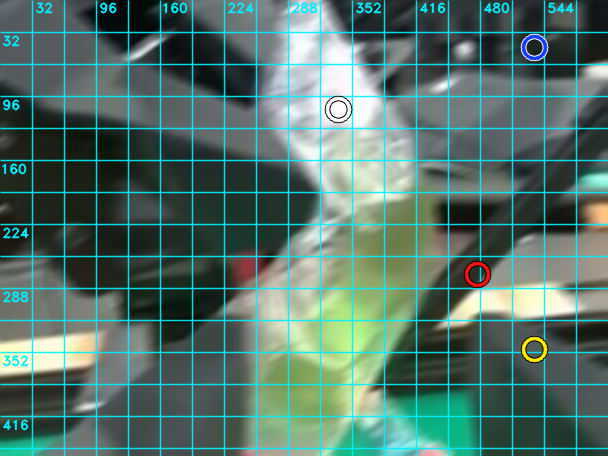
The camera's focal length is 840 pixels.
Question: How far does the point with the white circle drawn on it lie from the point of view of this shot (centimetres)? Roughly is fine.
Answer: ~12 cm.

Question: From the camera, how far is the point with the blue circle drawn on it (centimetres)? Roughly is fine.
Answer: ~349 cm.

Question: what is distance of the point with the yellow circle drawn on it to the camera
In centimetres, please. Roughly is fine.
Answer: ~9 cm.

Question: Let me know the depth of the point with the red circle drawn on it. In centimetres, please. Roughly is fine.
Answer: ~62 cm.

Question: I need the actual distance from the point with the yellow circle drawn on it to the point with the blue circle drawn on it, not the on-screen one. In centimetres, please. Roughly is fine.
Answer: ~360 cm.

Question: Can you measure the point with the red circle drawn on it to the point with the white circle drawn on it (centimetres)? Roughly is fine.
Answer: ~52 cm.

